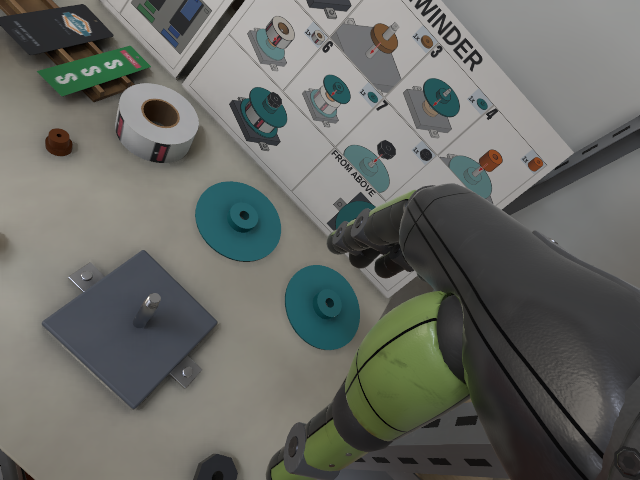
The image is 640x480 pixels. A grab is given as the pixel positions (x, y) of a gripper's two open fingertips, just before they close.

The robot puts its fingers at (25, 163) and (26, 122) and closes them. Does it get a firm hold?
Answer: No

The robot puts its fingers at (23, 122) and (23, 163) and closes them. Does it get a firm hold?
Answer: No

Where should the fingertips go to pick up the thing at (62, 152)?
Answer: [[32, 142], [85, 149]]

